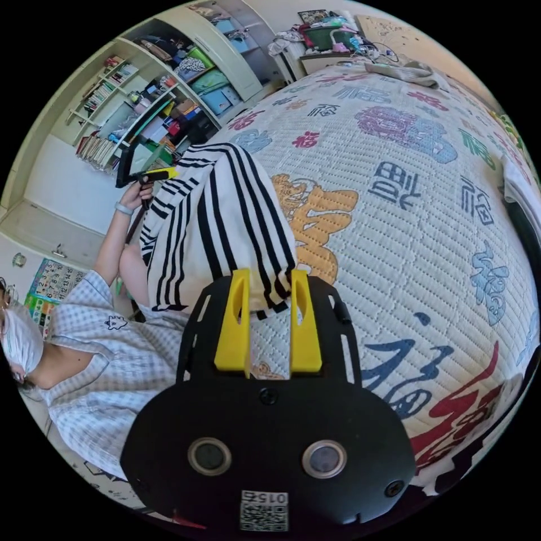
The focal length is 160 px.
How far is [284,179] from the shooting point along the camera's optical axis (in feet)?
0.659

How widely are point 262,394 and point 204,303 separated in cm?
6.0

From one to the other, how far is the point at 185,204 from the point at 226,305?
0.982ft

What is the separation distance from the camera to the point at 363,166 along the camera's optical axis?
15.4 cm

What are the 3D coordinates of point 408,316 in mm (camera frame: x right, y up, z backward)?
(127, -38, -109)

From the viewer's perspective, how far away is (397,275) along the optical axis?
0.395ft

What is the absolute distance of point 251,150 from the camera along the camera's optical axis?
258 millimetres

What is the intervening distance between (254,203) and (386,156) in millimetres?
198

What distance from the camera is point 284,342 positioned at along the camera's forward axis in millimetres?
153

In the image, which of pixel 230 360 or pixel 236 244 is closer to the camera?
pixel 230 360

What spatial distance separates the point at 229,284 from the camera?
0.328 ft

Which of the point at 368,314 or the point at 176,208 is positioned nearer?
the point at 368,314

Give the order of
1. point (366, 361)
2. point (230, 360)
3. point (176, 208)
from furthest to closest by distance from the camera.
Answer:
point (176, 208) → point (366, 361) → point (230, 360)

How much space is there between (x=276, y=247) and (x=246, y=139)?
0.308 m

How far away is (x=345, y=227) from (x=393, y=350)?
0.131 metres

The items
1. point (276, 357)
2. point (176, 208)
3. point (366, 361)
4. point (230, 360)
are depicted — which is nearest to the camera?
point (230, 360)

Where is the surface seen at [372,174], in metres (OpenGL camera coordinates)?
(0.124, 0.123, -0.147)

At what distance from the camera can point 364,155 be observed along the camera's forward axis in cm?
15.5

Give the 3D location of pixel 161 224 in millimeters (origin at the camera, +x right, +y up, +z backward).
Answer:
(-265, 123, -317)

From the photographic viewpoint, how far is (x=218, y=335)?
0.071 meters

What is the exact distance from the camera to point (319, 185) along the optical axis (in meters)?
0.175

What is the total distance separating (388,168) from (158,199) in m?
0.509
